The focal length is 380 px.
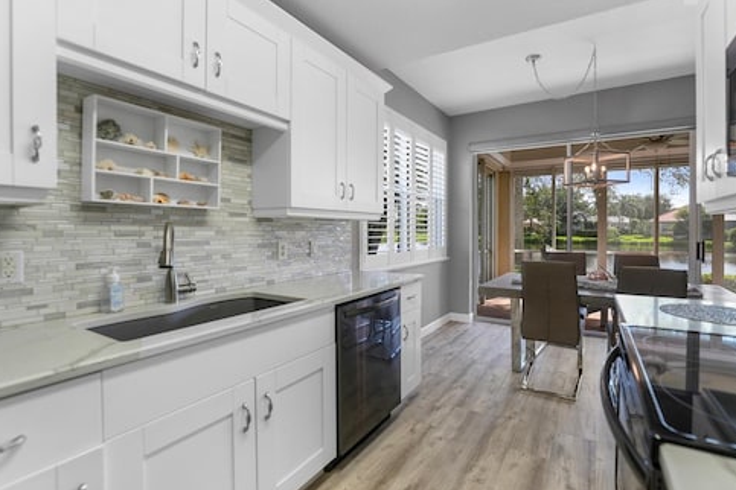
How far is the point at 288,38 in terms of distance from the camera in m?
2.04

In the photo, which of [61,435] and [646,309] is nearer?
[61,435]

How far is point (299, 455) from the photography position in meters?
1.74

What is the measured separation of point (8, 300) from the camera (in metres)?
1.43

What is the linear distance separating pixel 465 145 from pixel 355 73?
2.49 m

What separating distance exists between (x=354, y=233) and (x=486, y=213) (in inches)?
144

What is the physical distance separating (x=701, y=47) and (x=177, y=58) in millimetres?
2257

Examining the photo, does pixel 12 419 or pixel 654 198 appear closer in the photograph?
pixel 12 419

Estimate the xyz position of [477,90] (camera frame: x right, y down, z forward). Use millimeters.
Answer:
(1178, -1639, 3902)

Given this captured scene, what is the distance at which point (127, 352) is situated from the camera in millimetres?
1139

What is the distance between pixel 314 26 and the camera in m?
2.40

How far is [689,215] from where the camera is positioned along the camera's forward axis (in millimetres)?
3595

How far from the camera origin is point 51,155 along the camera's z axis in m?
1.26

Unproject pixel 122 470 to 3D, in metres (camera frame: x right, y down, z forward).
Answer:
(-0.67, 0.63, 1.16)

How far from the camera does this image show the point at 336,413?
1.93 m

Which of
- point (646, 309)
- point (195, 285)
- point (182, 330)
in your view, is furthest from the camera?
point (195, 285)

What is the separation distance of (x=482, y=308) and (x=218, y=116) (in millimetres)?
4290

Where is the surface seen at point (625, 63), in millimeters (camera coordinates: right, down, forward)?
(2263, -1596, 3093)

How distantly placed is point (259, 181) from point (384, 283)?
3.06ft

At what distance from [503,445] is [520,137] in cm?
331

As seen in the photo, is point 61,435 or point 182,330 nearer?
point 61,435

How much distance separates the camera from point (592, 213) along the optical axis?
528 cm

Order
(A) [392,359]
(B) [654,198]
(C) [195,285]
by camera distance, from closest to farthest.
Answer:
(C) [195,285] → (A) [392,359] → (B) [654,198]
